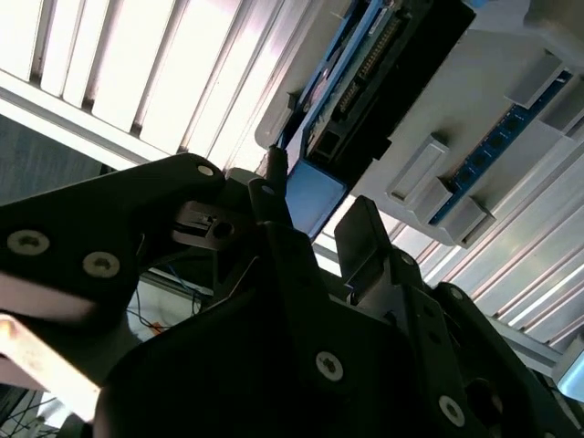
**Depth estimate for the spot at pixel (319, 137), please.**
The spot at pixel (319, 137) sits about 130mm away.

**Depth estimate for the spot at pixel (503, 15), please.**
The spot at pixel (503, 15) sits about 145mm away.

**Depth estimate for the spot at pixel (19, 226), please.**
The spot at pixel (19, 226) sits about 65mm away.

**Depth estimate for the spot at pixel (299, 349), please.**
The spot at pixel (299, 349) sits about 63mm away.

**Depth estimate for the spot at pixel (59, 56), please.**
The spot at pixel (59, 56) sits about 262mm away.

**Depth estimate for the spot at pixel (473, 126), please.**
The spot at pixel (473, 126) sits about 271mm away.

**Tell me the distance from the camera to the spot at pixel (416, 114).**
Looks like 267mm.

